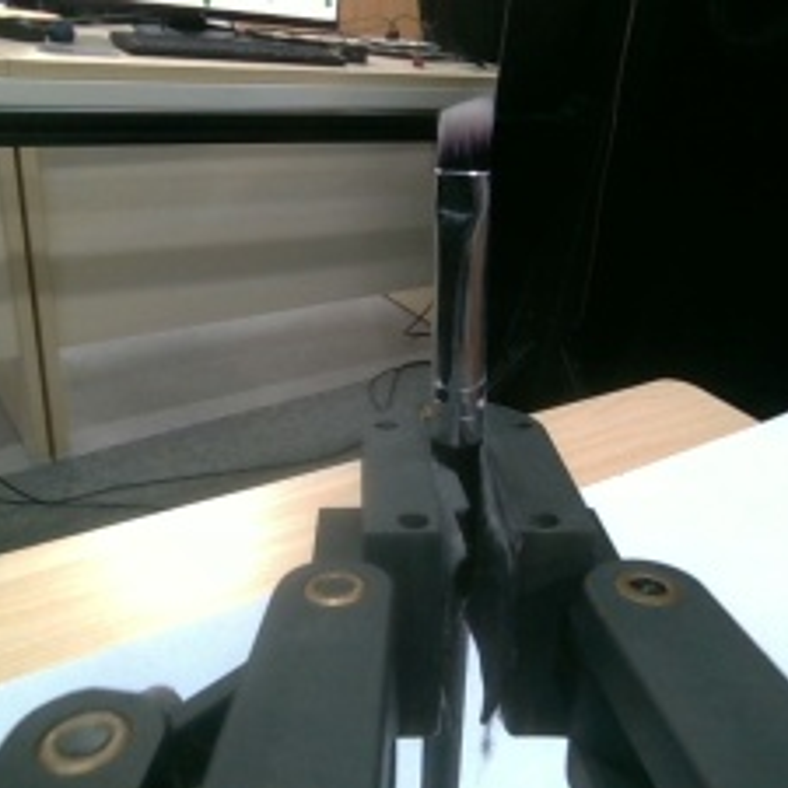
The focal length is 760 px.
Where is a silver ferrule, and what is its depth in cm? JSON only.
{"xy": [460, 376], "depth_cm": 9.4}
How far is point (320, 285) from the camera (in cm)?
167.5
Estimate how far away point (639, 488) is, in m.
0.47
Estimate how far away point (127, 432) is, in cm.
161.0
